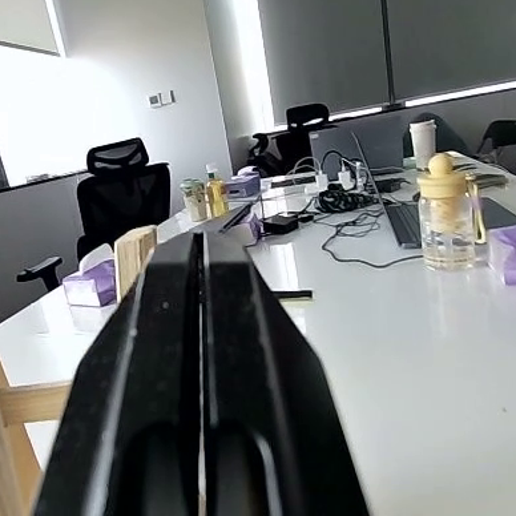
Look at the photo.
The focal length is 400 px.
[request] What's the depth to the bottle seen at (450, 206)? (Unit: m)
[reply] 0.650 m
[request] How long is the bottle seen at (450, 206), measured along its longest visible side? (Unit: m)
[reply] 0.187 m
